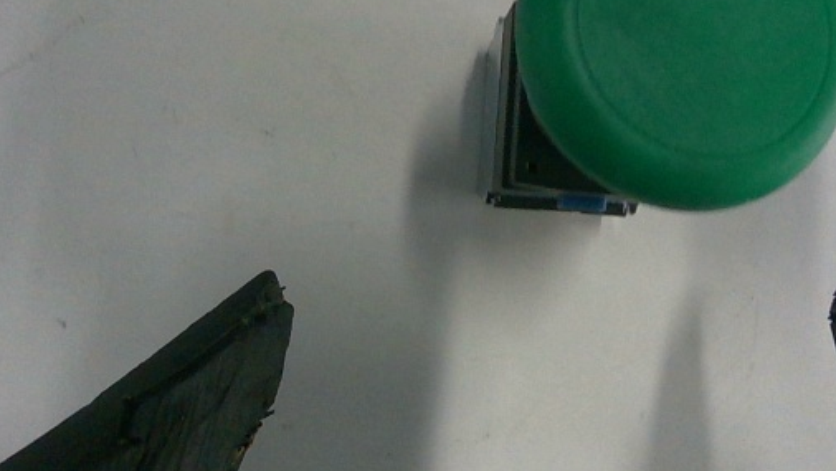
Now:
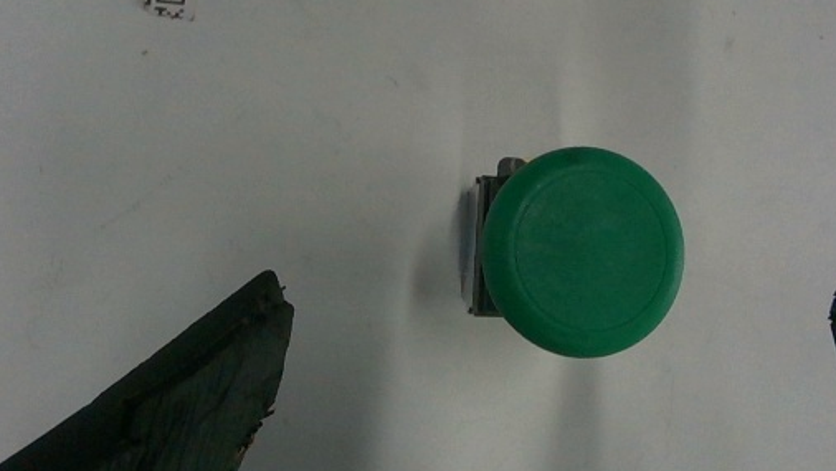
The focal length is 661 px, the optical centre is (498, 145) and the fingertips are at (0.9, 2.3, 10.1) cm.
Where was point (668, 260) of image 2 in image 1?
[832, 47]
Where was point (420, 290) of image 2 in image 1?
[421, 181]
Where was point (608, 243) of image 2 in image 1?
[735, 12]
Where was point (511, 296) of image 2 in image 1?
[568, 99]
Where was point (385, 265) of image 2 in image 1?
[374, 146]
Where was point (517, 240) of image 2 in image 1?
out of view
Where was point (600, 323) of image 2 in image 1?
[724, 146]
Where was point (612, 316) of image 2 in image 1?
[743, 136]
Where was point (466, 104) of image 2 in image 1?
out of view
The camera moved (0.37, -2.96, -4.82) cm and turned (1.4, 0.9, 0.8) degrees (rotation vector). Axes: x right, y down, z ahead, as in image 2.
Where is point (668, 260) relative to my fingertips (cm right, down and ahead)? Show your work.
Same point in image 1: (832, 47)
Lens distortion: small
Corrected for the turn = (832, 47) rotated by (-1.4, -0.9, -0.8) degrees = (817, 60)
Shift in y = 60 − 260 = -200 px
Pixels from centre = 60 − 145 = -85 px
Depth = (focal length × move down − pixels from centre × move ahead) / shift = (661 × (-2.96) − (-85) × (-4.82)) / (-200) = (-1956.56 − 409.7) / (-200) = -2366.26 / (-200) = 11.8 cm
Right of the camera = (x − centre x) × depth / focal length = (668 − 498) × 11.8 / 661 = 3.0 cm
Down from the camera = (y − centre y) × depth / focal length = (260 − 145) × 11.8 / 661 = 2.1 cm
Offset = (right, down, depth) − fingertips = (3.0, 2.1, 11.8) − (0.9, 2.3, 10.1) = (2.1, -0.2, 1.7) cm
If I closed now, would that point be between the fingertips? no
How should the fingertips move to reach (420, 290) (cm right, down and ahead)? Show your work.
Same point in image 1: (421, 181)
Lens distortion: small
Corrected for the turn = (421, 181) rotated by (-1.4, -0.9, -0.8) degrees = (411, 198)
Shift in y = 198 − 290 = -92 px
Pixels from centre = 198 − 145 = 53 px
Depth = (focal length × move down − pixels from centre × move ahead) / shift = (661 × (-2.96) − 53 × (-4.82)) / (-92) = (-1956.56 − (-255.46)) / (-92) = -1701.1 / (-92) = 18.5 cm
Right of the camera = (x − centre x) × depth / focal length = (420 − 498) × 18.5 / 661 = -2.2 cm
Down from the camera = (y − centre y) × depth / focal length = (290 − 145) × 18.5 / 661 = 4.1 cm
Offset = (right, down, depth) − fingertips = (-2.2, 4.1, 18.5) − (0.9, 2.3, 10.1) = (-3.1, 1.8, 8.4) cm
If I closed now, would that point be between the fingertips? no
